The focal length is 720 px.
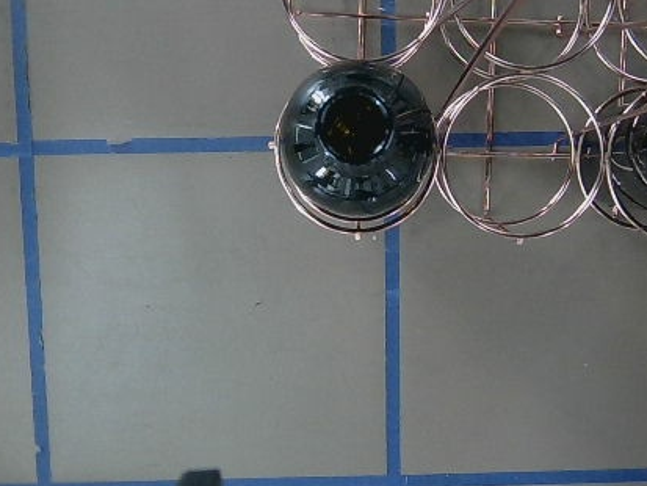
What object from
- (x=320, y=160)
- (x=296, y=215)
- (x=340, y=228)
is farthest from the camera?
(x=296, y=215)

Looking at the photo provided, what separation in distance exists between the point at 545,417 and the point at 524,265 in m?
0.11

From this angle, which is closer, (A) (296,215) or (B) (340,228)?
(B) (340,228)

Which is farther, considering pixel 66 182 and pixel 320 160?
pixel 66 182

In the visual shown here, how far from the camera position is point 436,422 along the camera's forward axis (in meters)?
0.51

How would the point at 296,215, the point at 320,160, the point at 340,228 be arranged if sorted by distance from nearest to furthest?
the point at 320,160, the point at 340,228, the point at 296,215

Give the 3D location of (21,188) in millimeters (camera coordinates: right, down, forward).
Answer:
(-202, -37, 505)

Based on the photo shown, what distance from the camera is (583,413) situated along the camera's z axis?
500 mm

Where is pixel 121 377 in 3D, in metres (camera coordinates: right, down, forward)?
(-0.138, 0.092, 0.520)

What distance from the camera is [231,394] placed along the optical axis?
0.52 m

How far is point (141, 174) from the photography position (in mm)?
498

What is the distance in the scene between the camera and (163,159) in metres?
0.49

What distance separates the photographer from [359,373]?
0.51m

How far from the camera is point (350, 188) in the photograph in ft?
1.06

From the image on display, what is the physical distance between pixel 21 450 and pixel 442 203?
340mm

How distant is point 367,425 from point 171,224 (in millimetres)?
193

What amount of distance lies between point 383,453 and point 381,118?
1.115 ft

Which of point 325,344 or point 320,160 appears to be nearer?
point 320,160

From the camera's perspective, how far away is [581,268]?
1.592 feet

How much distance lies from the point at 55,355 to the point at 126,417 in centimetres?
6.5

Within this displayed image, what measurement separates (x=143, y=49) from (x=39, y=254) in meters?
0.16

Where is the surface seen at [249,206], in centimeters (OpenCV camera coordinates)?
(-4.9, -2.5, 49.6)

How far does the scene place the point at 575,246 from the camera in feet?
1.59
